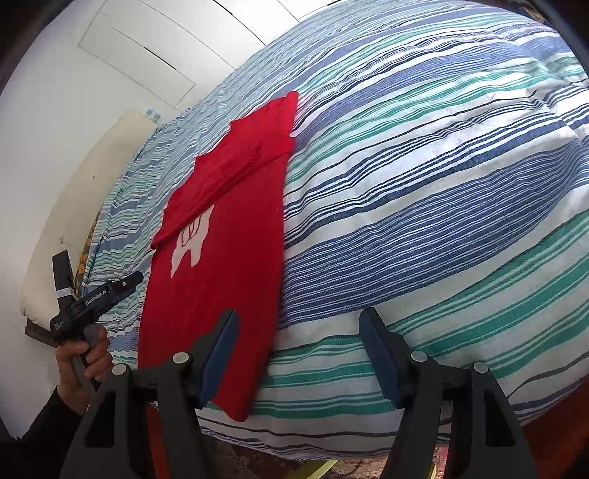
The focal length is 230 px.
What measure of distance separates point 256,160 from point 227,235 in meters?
0.097

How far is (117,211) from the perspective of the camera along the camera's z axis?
0.791m

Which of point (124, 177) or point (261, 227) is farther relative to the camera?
point (124, 177)

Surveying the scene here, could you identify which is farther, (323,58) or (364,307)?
(323,58)

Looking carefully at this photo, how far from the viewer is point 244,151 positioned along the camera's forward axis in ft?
0.918

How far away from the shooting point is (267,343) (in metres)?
0.136

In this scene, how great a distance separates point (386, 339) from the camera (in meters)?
0.082

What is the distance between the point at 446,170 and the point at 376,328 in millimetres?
97

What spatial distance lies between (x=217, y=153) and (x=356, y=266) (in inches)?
14.20

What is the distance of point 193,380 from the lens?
0.063 meters

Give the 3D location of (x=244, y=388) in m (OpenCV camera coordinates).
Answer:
(-0.036, 0.093, 0.131)

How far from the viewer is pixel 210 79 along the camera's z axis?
155.3 cm

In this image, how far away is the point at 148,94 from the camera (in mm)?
1483

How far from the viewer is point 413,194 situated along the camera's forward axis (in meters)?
0.113

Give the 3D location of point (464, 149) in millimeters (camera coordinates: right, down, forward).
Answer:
(102, -62, 99)

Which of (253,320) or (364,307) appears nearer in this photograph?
(364,307)

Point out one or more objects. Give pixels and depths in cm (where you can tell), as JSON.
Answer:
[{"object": "cream pillow", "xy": [74, 221]}, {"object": "red shirt", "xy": [221, 240], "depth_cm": 22.7}, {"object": "bed cover", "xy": [423, 184], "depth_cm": 11.1}]

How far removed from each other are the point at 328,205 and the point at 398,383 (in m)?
0.117
